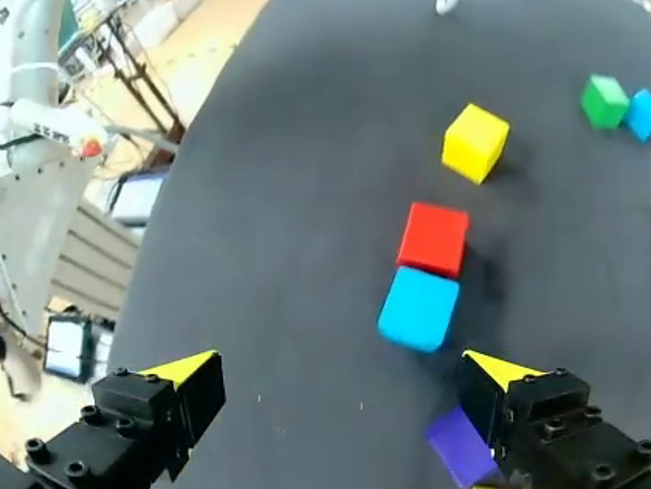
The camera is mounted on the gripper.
**How wide does the red cube near (434, 236) measure? No need to be exact.**
3 cm

**Estimate depth: the purple cube near (459, 444). No need to be exact.**
11 cm

